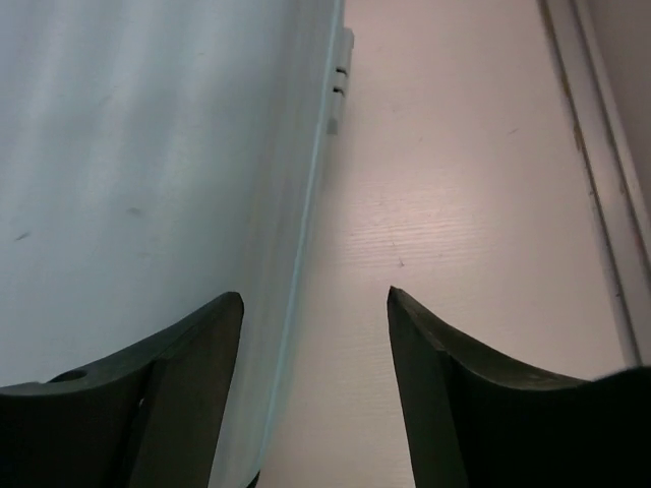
the surface at [515, 228] or the surface at [449, 378] nearer camera:
the surface at [449, 378]
the surface at [286, 407] or the surface at [221, 389] farther away:
the surface at [286, 407]
the surface at [452, 198] z-depth:
0.390 meters
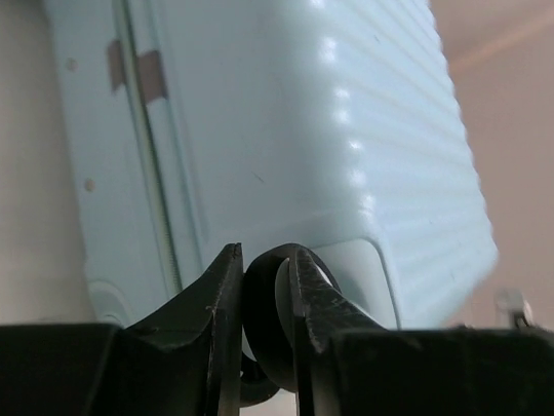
the surface at [364, 61] or the surface at [422, 148] nearer camera:
the surface at [364, 61]
the surface at [378, 149] z-depth:
0.203 meters
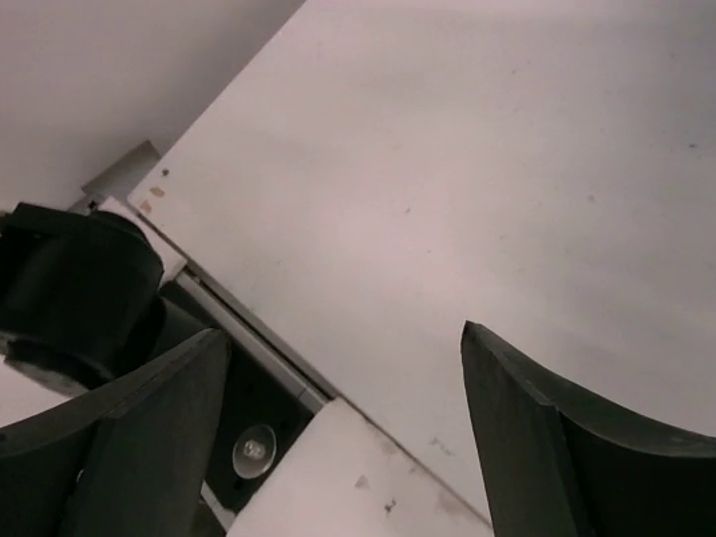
the surface at [66, 430] or the surface at [640, 370] nearer camera:
the surface at [66, 430]
the surface at [414, 532] z-depth:
0.237 meters
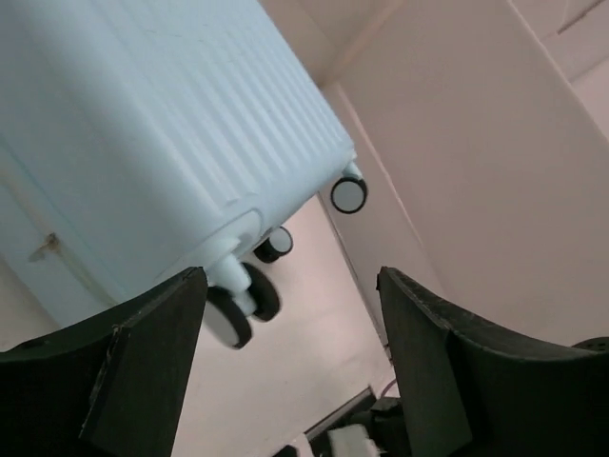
the surface at [448, 330] or the surface at [219, 331] nearer camera:
the surface at [448, 330]
the surface at [437, 305] z-depth:
0.101 meters
